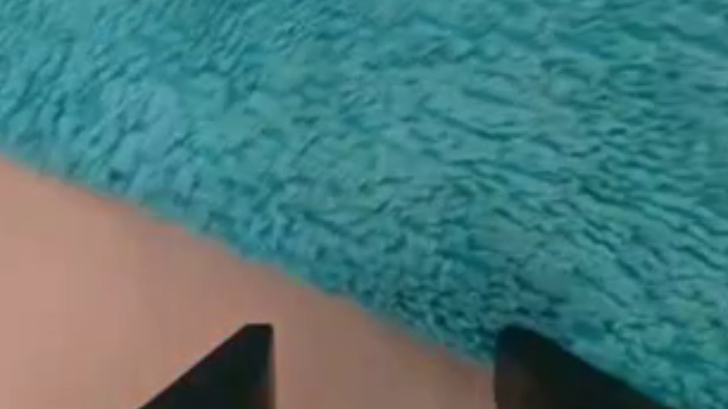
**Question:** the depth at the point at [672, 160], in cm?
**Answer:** The point at [672, 160] lies at roughly 11.3cm from the camera.

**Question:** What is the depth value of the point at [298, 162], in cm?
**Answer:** The point at [298, 162] has a depth from the camera of 12.3cm.

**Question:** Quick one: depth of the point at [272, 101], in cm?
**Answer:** From the viewpoint of this photo, the point at [272, 101] is 12.5cm away.

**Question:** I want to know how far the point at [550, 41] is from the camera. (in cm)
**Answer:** From the viewpoint of this photo, the point at [550, 41] is 11.8cm away.

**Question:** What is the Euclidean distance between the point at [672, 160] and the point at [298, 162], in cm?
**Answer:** The distance from the point at [672, 160] to the point at [298, 162] is 5.5cm.

